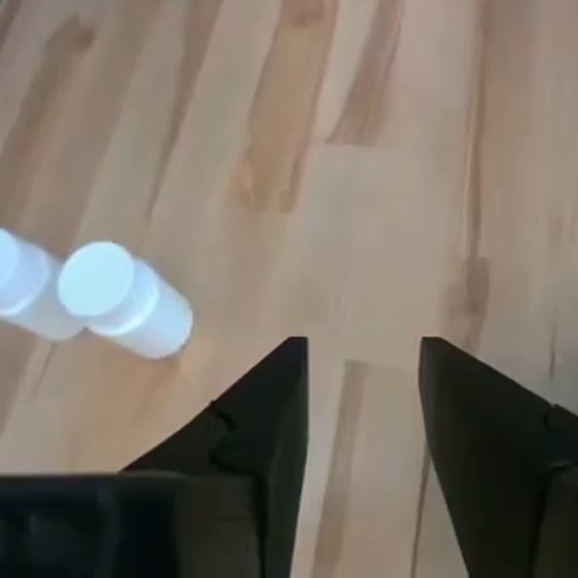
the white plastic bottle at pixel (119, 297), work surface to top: 7.2 cm
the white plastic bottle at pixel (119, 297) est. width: 3.7 cm
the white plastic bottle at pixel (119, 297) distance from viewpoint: 23.5 cm
